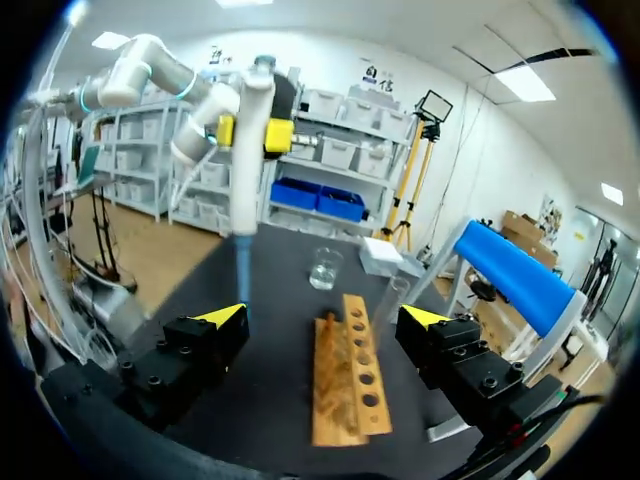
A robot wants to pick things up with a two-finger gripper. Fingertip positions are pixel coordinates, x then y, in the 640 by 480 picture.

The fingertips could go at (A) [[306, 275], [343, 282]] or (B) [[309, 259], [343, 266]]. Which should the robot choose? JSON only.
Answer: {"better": "B", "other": "misses"}

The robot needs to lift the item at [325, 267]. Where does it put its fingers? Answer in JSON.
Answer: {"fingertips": [[311, 258], [341, 273]]}

